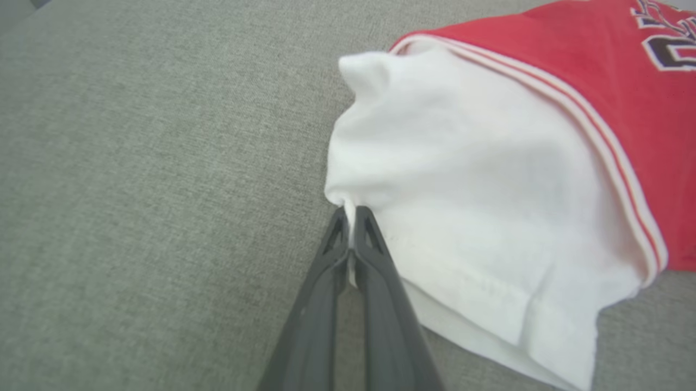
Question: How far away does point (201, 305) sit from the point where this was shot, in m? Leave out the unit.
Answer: 0.087

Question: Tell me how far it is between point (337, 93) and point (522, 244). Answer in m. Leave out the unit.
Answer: 0.097

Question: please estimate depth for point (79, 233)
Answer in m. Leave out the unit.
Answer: 0.091

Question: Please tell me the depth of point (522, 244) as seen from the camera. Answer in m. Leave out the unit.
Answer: 0.095

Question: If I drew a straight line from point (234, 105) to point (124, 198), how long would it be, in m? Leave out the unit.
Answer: 0.055

